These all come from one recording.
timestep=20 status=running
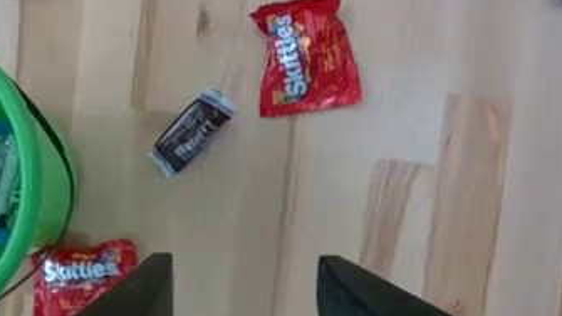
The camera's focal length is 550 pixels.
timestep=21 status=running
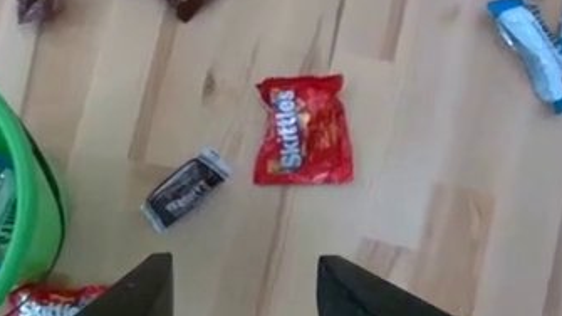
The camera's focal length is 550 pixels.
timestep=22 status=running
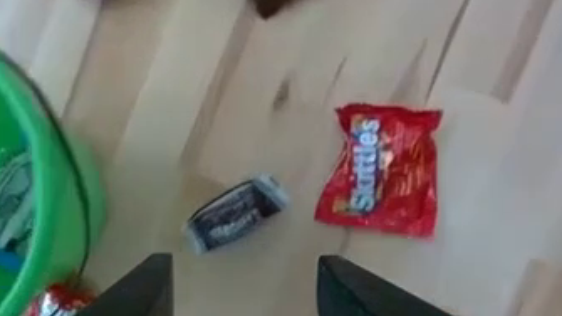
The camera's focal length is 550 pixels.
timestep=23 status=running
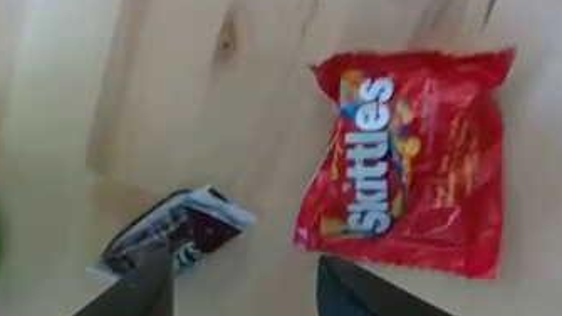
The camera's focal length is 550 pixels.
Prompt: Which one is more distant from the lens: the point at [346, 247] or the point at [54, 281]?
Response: point at [54, 281]

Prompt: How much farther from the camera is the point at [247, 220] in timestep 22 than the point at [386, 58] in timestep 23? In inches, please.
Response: 6.0

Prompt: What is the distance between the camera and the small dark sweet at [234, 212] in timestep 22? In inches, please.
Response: 13.3

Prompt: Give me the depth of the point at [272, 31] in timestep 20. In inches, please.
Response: 14.8

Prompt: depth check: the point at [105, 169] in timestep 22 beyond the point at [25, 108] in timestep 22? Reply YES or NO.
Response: YES.

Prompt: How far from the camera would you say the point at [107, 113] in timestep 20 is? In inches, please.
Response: 15.4

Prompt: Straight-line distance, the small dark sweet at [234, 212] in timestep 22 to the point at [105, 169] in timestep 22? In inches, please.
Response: 3.9

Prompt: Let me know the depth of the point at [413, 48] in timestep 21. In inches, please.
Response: 16.3

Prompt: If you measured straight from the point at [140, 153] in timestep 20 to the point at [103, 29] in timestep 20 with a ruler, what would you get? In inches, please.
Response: 3.8

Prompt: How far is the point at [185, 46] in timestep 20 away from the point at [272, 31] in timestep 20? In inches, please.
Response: 2.6

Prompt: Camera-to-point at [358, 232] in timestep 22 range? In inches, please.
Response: 13.6

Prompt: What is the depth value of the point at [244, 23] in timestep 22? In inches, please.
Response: 14.4

